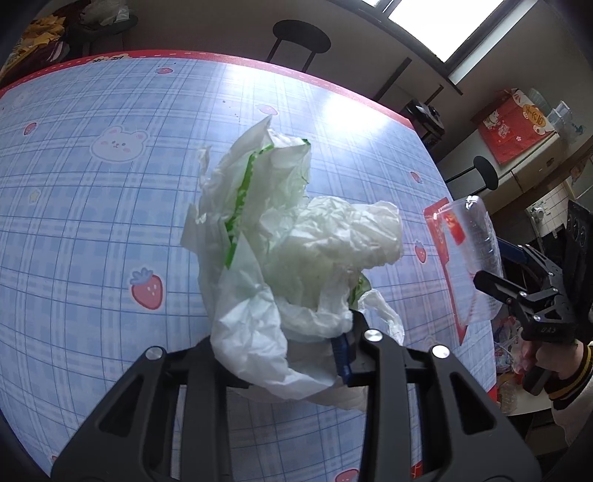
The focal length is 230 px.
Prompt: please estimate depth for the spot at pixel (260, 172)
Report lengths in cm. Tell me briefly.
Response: The spot at pixel (260, 172) sits 8 cm from the camera.

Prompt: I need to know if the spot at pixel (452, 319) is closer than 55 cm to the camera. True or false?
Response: True

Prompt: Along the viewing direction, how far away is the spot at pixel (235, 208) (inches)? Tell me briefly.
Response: In camera coordinates, the spot at pixel (235, 208) has a depth of 3 in.

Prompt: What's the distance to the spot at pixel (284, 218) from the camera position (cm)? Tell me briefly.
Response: The spot at pixel (284, 218) has a depth from the camera of 9 cm.

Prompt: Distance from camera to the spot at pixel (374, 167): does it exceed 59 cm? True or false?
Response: False

